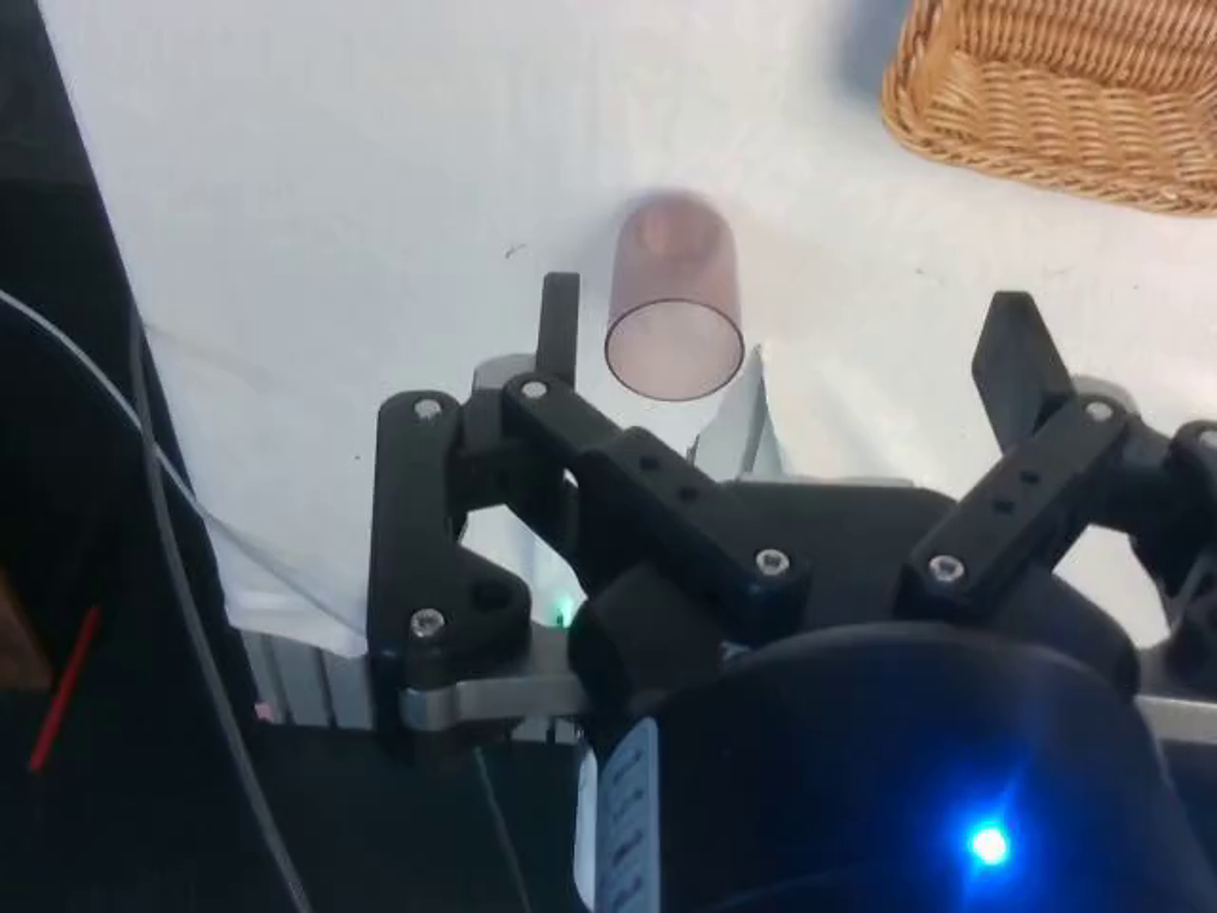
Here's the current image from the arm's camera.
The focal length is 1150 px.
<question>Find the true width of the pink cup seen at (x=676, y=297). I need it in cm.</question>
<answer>Something like 6.3 centimeters.</answer>
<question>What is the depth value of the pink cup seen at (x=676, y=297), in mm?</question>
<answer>551 millimeters.</answer>
